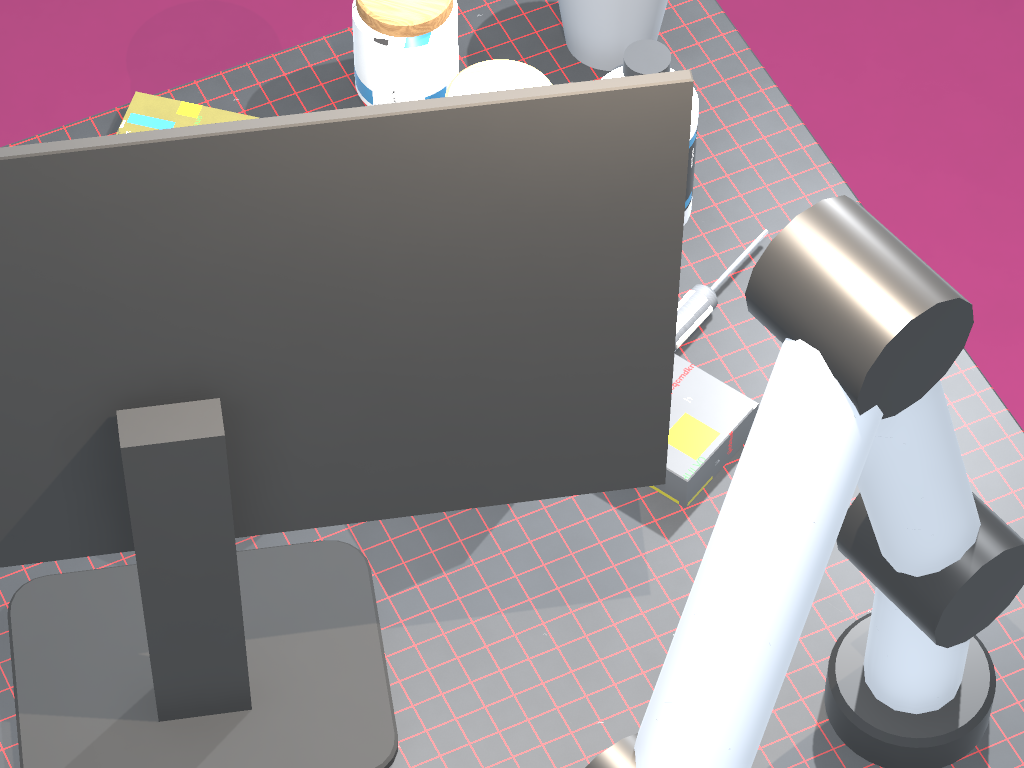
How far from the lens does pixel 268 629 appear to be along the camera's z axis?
6.801 ft

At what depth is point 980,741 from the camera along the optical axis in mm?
2040

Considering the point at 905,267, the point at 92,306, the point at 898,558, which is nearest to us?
the point at 905,267

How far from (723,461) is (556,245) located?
403 mm

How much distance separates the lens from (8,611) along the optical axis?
2.081m

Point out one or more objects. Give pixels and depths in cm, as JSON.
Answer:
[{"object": "screwdriver", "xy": [703, 300], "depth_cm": 221.7}]

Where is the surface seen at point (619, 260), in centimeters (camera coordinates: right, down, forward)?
(5.6, -6.4, 180.4)

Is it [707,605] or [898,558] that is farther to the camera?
[898,558]

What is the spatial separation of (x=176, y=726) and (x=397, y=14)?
0.514 metres

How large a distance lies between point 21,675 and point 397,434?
0.314 m

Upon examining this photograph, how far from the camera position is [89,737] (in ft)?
6.647

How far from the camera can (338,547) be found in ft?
6.921

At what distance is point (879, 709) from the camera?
2.012 metres

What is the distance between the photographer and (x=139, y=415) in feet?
6.010

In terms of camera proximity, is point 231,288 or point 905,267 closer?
point 905,267

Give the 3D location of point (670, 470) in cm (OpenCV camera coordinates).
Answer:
(9.7, 5.3, 212.3)

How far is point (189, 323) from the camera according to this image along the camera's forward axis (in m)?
1.789

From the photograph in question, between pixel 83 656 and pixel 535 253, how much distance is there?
0.445m
